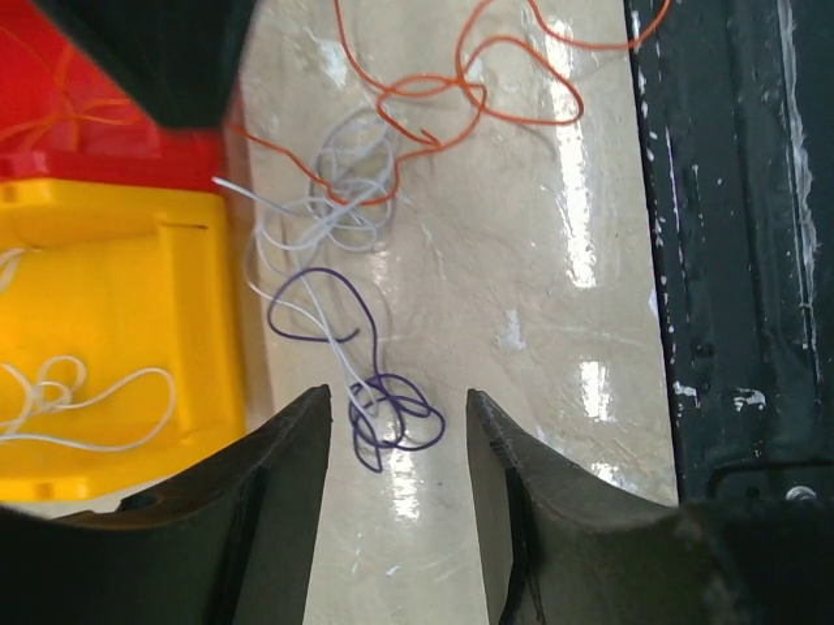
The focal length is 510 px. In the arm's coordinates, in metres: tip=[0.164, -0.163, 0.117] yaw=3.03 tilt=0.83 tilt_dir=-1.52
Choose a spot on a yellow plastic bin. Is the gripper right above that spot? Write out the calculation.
Yellow plastic bin: at (120, 285)
Spot straight below the gripper: (441, 362)
Offset right in the image ~ -0.168 m
Offset up in the image ~ 0.037 m
Image right, in the arm's axes = (cos(yaw), sin(yaw)) = (cos(3.03), sin(3.03)) = (-0.994, 0.111)
Image up, in the arm's axes = (-sin(yaw), cos(yaw)) = (-0.111, -0.994)
Move = offset right * image right + offset up * image up = -0.168 * (-0.994, 0.111) + 0.037 * (-0.111, -0.994) = (0.163, -0.055) m
Goal = tip + move = (0.164, -0.163) + (0.163, -0.055) = (0.327, -0.218) m
Length of the move = sqrt(0.163**2 + (-0.055)**2) = 0.172 m
Lined up (within 0.02 m)? 0.172 >= 0.02, so no
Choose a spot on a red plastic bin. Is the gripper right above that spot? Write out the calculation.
Red plastic bin: at (71, 126)
Spot straight below the gripper: (441, 362)
Offset right in the image ~ -0.191 m
Offset up in the image ~ 0.118 m
Image right, in the arm's axes = (cos(yaw), sin(yaw)) = (cos(3.03), sin(3.03)) = (-0.994, 0.111)
Image up, in the arm's axes = (-sin(yaw), cos(yaw)) = (-0.111, -0.994)
Move = offset right * image right + offset up * image up = -0.191 * (-0.994, 0.111) + 0.118 * (-0.111, -0.994) = (0.177, -0.138) m
Goal = tip + move = (0.164, -0.163) + (0.177, -0.138) = (0.341, -0.301) m
Length of the move = sqrt(0.177**2 + (-0.138)**2) = 0.224 m
Lined up (within 0.02 m)? 0.224 >= 0.02, so no
